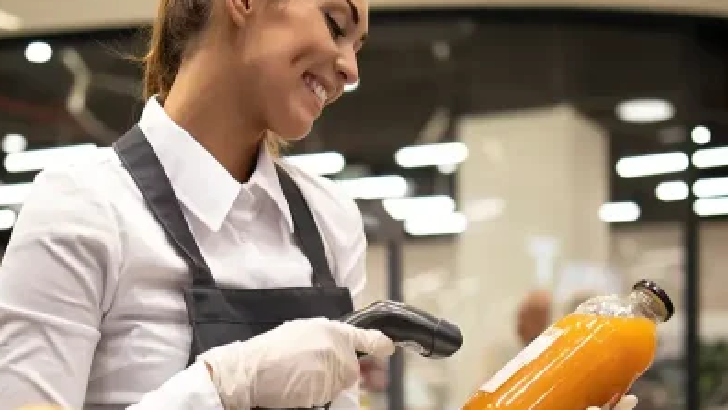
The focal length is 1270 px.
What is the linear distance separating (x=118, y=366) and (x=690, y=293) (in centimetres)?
614

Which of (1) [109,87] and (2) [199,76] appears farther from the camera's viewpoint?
(1) [109,87]

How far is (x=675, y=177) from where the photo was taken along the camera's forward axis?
23.3 feet

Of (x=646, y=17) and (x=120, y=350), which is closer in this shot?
(x=120, y=350)

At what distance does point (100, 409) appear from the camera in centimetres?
129

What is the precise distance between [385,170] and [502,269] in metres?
0.93

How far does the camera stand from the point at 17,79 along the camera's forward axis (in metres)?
7.62

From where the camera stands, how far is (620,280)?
710cm

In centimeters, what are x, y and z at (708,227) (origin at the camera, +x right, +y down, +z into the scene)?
(197, 13, 719)

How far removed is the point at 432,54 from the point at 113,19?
1.80 m

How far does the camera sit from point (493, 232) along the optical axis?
7254 mm

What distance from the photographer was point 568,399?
1.12 meters

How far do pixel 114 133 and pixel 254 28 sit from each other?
259 inches

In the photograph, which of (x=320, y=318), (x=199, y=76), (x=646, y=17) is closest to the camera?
(x=320, y=318)

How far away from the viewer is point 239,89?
4.63ft

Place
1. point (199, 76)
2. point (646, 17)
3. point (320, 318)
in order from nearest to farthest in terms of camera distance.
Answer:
point (320, 318) < point (199, 76) < point (646, 17)

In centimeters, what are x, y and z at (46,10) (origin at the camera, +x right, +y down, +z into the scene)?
(-171, -105, 691)

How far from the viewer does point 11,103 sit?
771 cm

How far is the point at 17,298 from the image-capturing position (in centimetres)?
122

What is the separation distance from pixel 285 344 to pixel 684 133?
622 cm

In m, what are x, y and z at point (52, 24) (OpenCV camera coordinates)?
(-1.75, -1.01, 7.20)

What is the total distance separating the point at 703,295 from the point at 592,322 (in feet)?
20.5

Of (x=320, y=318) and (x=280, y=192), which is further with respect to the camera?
(x=280, y=192)
